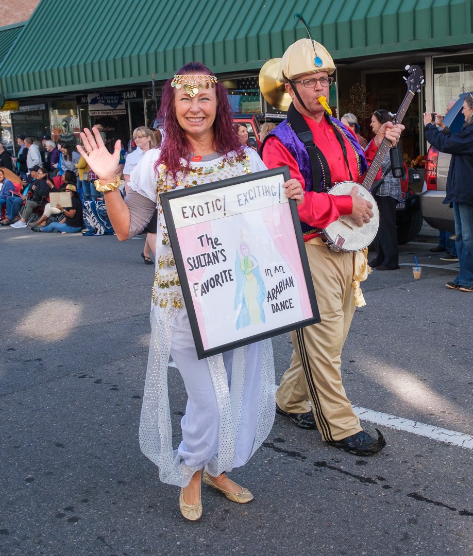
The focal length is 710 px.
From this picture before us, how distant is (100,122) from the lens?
2078 cm

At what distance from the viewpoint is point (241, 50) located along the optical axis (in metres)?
13.8

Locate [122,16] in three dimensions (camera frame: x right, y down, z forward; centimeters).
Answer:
(-271, -625, 1700)

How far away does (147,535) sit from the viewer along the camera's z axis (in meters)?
3.11

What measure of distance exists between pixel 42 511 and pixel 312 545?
50.8 inches

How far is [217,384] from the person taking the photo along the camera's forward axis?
3096 mm

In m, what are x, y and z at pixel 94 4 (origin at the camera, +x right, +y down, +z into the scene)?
(-3.60, -6.93, 18.05)

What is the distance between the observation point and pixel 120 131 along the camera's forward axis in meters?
20.7

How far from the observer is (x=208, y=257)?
9.66ft

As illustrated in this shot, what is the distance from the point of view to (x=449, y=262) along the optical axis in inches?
354

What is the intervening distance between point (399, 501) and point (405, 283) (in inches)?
190

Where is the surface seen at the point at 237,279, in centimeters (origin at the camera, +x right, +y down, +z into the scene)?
(0, 1, 304)

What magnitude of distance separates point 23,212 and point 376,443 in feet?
45.1

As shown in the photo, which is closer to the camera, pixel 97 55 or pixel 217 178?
pixel 217 178

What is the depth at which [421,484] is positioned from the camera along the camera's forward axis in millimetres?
3434

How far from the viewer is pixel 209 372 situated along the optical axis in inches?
122

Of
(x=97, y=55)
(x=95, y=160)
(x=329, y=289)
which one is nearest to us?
(x=95, y=160)

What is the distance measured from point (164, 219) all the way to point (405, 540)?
1.68 meters

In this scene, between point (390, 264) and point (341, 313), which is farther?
point (390, 264)

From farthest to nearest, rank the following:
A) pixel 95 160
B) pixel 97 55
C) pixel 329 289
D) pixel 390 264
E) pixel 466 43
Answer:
pixel 97 55 → pixel 466 43 → pixel 390 264 → pixel 329 289 → pixel 95 160

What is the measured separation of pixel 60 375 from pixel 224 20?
1089 cm

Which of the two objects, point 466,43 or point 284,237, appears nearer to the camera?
point 284,237

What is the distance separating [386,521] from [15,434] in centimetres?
227
